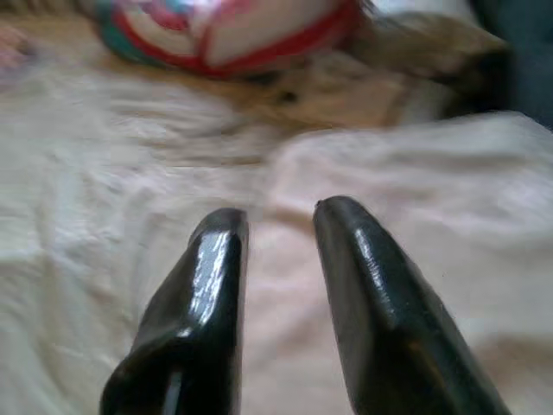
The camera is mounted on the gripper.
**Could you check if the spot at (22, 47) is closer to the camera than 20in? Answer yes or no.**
no

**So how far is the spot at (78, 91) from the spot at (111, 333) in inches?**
about 26.2in

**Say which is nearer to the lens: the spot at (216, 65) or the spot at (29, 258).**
the spot at (29, 258)

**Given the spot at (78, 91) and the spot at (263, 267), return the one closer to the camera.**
the spot at (263, 267)

